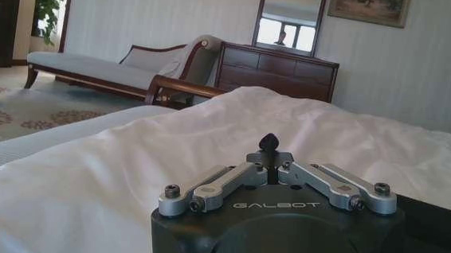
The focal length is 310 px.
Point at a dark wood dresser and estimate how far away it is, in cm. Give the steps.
Location: (290, 74)
Opposite edges: (218, 65), (334, 81)
Span in pixels = √((334 - 218)² + (81 - 65)²) = 117 px
Actual span ≈ 114.3 cm
Distance = focal length · actual span / span in pixels = 310 · 114.3 / 117 = 302.8 cm
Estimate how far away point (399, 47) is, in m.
3.32
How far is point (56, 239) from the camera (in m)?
0.20
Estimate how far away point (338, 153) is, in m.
0.61
